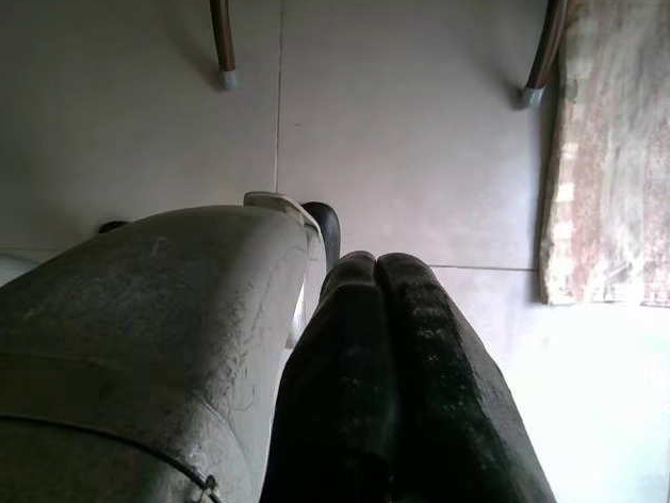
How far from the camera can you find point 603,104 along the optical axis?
580 mm

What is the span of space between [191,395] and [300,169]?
0.543 metres

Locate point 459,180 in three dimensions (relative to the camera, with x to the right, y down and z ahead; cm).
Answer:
(17.7, -10.1, 60.7)

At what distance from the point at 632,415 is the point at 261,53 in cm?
74.8

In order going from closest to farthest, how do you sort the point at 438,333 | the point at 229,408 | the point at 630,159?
the point at 438,333
the point at 229,408
the point at 630,159

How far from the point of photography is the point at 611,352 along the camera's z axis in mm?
623

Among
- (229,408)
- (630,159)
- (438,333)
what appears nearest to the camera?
(438,333)

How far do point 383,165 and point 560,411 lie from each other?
1.470 feet

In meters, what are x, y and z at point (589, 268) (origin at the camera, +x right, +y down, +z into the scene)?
(0.364, 0.024, 0.609)

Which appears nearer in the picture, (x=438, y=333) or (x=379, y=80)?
(x=438, y=333)

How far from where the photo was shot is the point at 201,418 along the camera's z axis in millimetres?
87

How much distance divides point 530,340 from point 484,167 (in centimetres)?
26.2

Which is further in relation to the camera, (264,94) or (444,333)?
(264,94)

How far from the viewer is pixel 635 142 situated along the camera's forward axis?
1.929ft

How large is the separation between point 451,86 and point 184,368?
594mm

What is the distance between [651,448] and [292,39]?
30.91 inches

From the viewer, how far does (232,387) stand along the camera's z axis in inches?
3.90

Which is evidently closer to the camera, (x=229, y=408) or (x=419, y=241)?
(x=229, y=408)

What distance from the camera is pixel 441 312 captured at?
0.066 meters

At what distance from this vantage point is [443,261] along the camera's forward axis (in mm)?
621

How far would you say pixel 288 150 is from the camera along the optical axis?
0.610 m

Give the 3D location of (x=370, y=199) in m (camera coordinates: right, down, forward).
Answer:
(0.051, -0.074, 0.613)

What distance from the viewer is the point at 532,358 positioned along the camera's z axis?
63.2 cm
